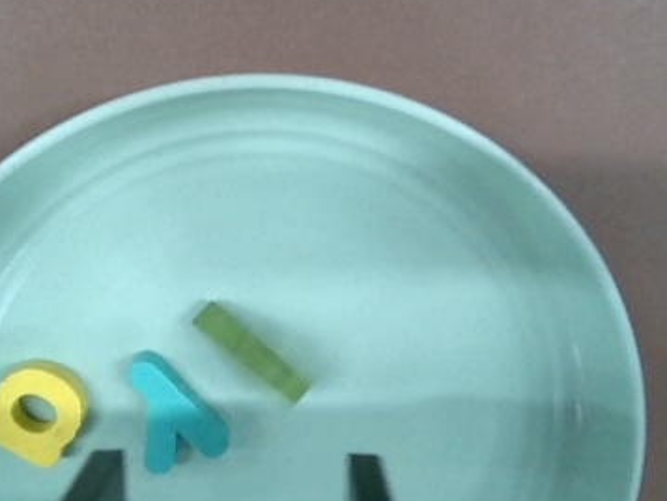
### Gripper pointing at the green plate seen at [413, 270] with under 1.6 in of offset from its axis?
nope

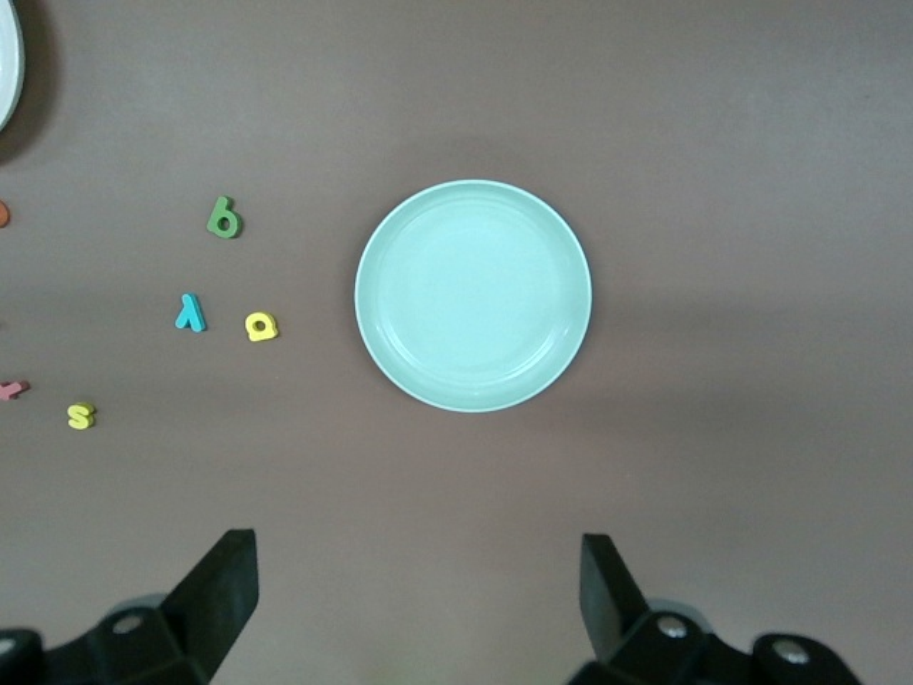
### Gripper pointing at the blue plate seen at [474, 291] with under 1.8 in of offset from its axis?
nope

